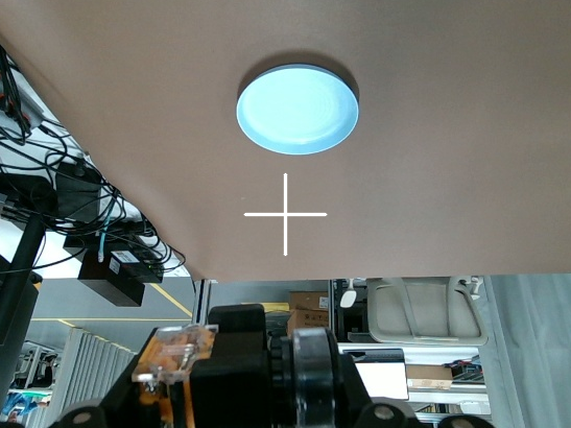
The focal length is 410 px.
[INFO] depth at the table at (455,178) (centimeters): 78.0
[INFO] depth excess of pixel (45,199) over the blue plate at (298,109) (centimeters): 26.6
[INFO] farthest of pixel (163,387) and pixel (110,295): pixel (110,295)
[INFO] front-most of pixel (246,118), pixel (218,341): pixel (218,341)
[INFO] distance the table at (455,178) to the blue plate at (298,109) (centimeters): 35.1
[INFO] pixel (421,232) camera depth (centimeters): 97.3
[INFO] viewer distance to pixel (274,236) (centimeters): 102.0
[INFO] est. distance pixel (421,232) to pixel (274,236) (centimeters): 35.5
